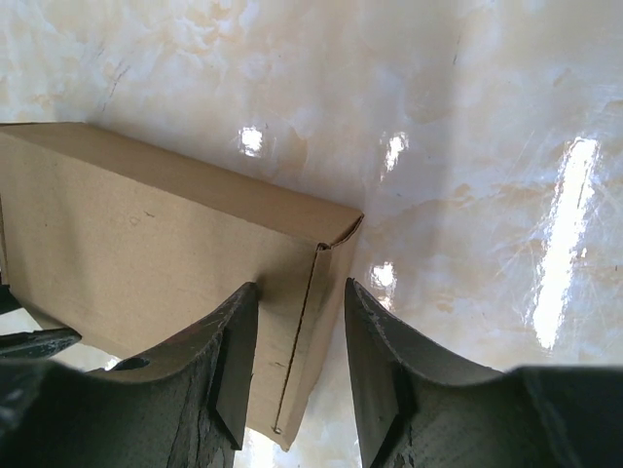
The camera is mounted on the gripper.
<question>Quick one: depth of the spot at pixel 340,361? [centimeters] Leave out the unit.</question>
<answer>20.5</answer>
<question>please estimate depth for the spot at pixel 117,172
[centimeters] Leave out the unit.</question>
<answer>16.0</answer>
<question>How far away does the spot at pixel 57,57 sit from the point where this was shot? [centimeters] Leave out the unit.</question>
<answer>22.1</answer>
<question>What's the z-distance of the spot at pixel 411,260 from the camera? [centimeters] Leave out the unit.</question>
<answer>17.5</answer>
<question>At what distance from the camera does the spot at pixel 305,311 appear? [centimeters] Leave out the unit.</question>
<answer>14.3</answer>
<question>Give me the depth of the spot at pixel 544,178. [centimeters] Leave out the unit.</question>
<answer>14.7</answer>
